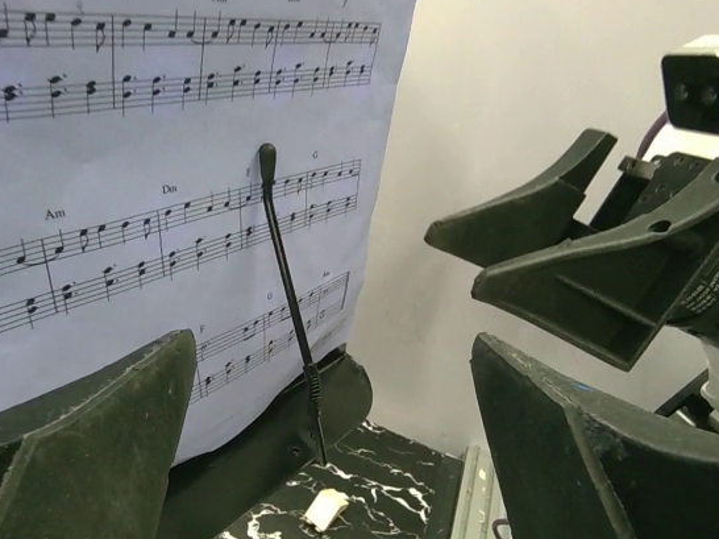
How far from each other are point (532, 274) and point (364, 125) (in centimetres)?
9.7

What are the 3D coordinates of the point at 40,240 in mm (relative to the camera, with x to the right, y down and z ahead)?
(-79, -7, 124)

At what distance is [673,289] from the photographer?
229 mm

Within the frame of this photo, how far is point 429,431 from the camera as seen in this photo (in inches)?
33.02

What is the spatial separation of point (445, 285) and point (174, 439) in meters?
0.621

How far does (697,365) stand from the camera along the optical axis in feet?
2.193

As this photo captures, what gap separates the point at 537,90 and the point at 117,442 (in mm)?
592

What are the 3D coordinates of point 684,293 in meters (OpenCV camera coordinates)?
(0.140, 0.010, 0.226)

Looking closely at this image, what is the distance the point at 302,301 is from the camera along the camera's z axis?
217 mm

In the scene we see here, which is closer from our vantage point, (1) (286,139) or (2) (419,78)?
(1) (286,139)

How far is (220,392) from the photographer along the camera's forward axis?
0.197 metres

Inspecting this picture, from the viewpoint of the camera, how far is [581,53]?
1.821 ft

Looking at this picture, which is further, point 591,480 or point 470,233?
point 470,233

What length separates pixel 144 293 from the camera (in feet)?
0.509

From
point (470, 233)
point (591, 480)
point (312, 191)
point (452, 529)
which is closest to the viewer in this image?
point (591, 480)

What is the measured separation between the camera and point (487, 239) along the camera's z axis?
303 mm

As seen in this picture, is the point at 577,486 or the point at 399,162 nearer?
the point at 577,486

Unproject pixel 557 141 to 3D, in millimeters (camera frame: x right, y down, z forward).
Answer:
(226, -146, 600)

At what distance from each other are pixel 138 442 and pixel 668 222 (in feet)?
0.719

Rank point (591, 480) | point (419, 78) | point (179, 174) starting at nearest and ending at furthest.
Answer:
1. point (591, 480)
2. point (179, 174)
3. point (419, 78)

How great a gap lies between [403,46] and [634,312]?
0.154m

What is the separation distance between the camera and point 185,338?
13.9 centimetres
